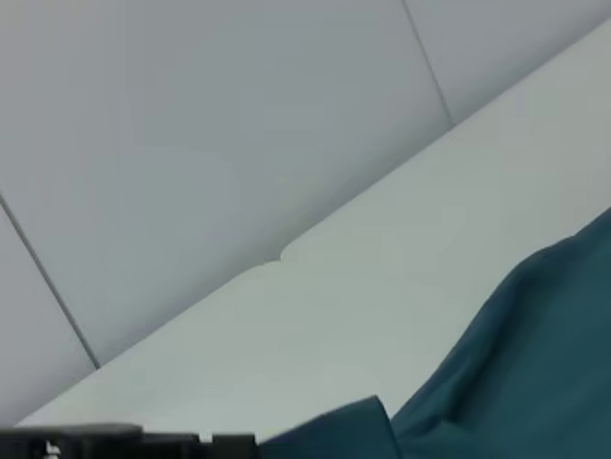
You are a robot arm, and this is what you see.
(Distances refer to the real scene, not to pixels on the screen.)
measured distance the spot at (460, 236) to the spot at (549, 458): 29.8 cm
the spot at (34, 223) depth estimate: 82.6 cm
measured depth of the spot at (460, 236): 75.1 cm
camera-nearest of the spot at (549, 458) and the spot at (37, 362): The spot at (549, 458)
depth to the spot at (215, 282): 90.0 cm
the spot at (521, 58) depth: 103.9 cm
